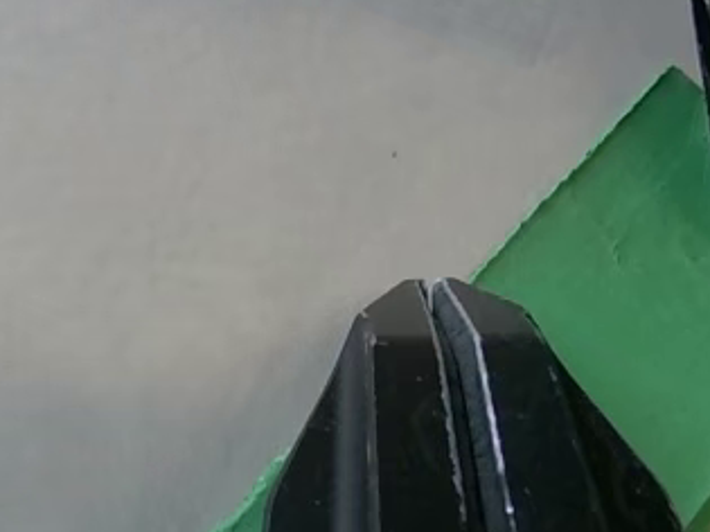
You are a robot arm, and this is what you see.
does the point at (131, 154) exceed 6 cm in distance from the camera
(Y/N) Y
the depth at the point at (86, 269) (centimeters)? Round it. In this image, the depth of the point at (86, 269) is roughly 10 cm.
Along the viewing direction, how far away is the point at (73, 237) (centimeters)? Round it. The z-distance from the camera to the point at (73, 237) is 10 cm.
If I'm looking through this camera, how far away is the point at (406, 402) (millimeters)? The range from the camera to the point at (406, 402) is 71 mm.
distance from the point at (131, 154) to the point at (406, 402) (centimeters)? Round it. Going straight from the point at (131, 154) to the point at (406, 402) covers 5 cm.
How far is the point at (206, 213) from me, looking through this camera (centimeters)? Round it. From the viewpoint of this photo, the point at (206, 213) is 11 cm away.
